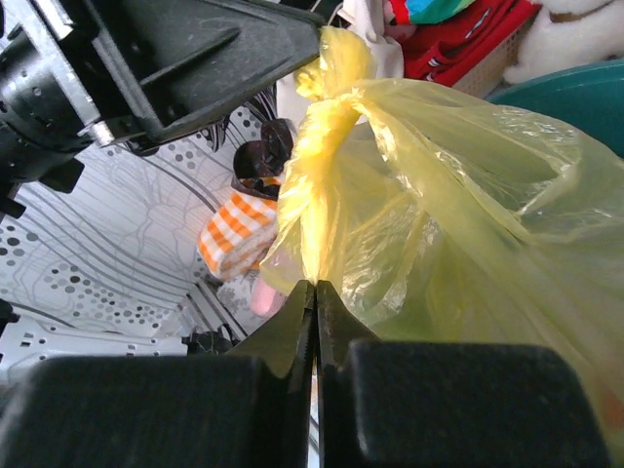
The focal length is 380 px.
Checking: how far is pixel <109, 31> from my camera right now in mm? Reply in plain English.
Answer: The z-distance from the camera to pixel <109, 31> is 150 mm.
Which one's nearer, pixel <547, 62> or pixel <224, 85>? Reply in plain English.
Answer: Of pixel <547, 62> and pixel <224, 85>, the one in front from the camera's view is pixel <224, 85>.
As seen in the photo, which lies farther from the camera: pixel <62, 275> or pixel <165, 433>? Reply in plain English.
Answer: Between pixel <62, 275> and pixel <165, 433>, the greater distance from the camera belongs to pixel <62, 275>.
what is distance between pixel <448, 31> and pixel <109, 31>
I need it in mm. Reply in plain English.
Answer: The estimated distance from pixel <109, 31> to pixel <448, 31> is 573 mm.
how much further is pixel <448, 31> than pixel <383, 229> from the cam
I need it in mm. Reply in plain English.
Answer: In this image, pixel <448, 31> is behind pixel <383, 229> by roughly 407 mm.
